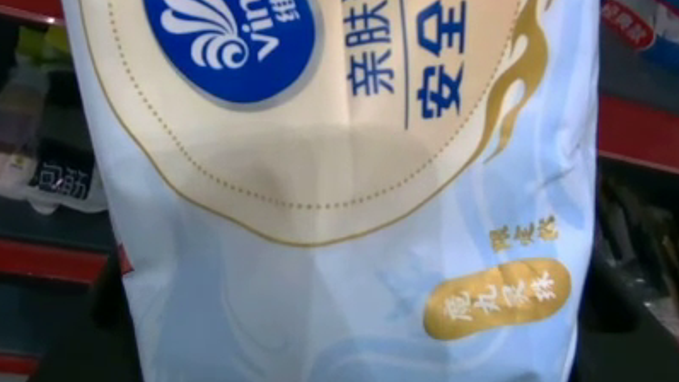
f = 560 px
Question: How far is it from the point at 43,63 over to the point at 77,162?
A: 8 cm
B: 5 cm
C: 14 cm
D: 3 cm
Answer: C

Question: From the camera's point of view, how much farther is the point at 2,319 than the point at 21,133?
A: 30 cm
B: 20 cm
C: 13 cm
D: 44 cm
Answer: A

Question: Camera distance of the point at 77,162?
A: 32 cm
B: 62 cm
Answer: B

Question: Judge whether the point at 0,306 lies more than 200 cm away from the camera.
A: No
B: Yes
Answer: A

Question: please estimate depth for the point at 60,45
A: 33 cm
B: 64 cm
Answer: B

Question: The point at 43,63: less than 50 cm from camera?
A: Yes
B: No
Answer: B

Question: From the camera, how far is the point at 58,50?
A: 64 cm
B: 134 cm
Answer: A

